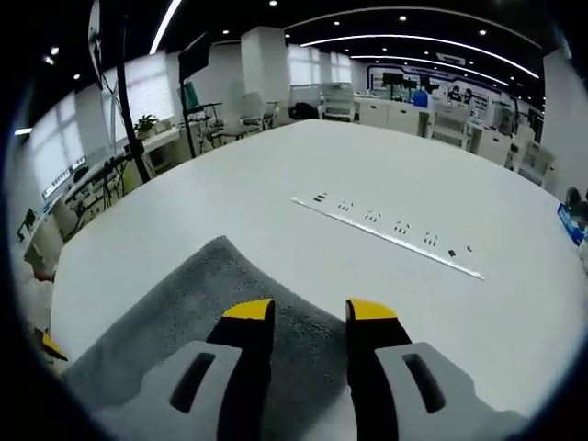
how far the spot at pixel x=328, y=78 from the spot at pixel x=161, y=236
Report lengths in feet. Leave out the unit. 20.6
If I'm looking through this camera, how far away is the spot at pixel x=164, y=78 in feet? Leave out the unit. 8.8
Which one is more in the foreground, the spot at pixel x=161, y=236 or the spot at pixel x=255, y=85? spot at pixel x=161, y=236
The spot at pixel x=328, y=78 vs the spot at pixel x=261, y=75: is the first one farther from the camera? Yes.
